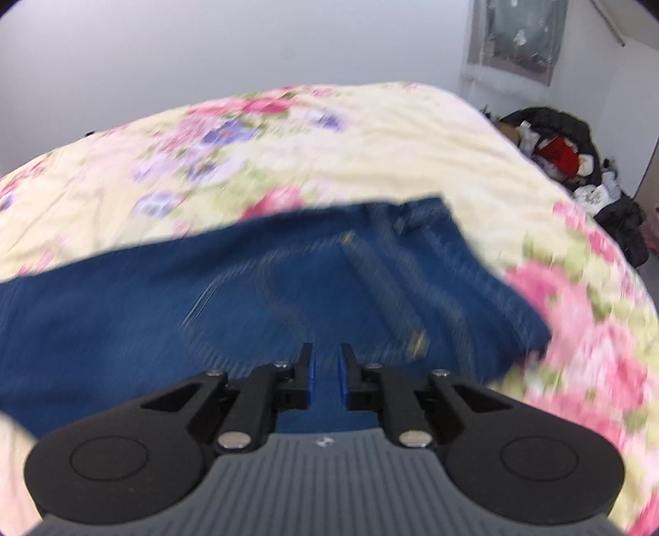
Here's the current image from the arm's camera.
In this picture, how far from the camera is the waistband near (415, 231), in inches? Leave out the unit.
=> 11.7
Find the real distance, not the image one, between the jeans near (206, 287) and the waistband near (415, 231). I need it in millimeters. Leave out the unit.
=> 211
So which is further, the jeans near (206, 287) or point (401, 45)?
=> point (401, 45)
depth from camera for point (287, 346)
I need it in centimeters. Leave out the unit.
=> 22.6
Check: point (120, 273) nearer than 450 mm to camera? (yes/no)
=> Yes
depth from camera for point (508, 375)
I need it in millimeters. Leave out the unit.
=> 211
